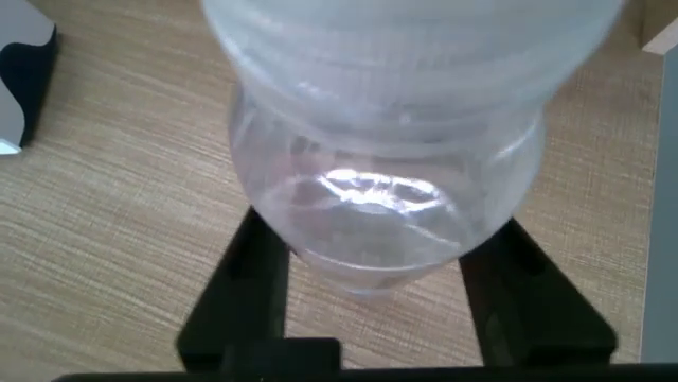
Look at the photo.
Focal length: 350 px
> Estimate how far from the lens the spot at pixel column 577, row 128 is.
0.220 metres
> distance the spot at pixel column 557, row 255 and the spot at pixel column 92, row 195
0.287 metres
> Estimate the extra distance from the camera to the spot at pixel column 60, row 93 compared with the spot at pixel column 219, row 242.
0.045 metres
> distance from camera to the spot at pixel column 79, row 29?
0.274 metres
